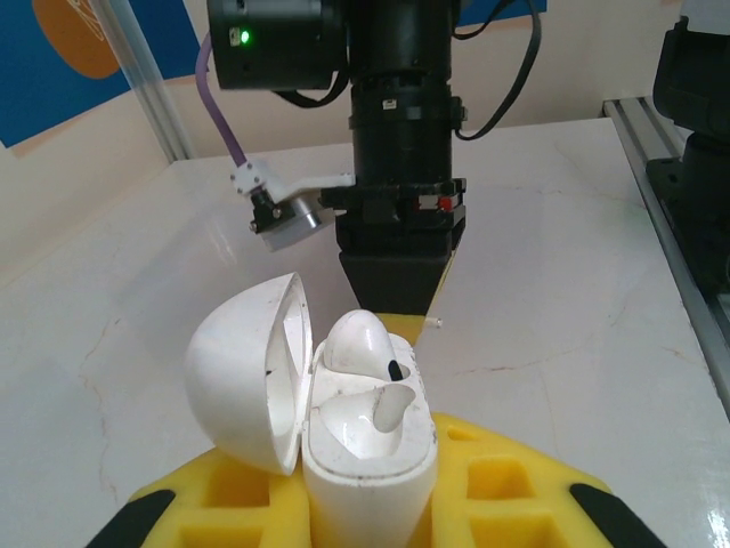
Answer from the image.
In the depth comparison of point (67, 208) and the charging case at (367, 458), the closer one is the charging case at (367, 458).
Measured from the camera, the farther of point (666, 159) and point (13, 397) is point (666, 159).
From the lens, point (616, 161) is about 48 cm away.
Comparing how far point (305, 256) and point (397, 82) are from the camera, the farther is point (305, 256).
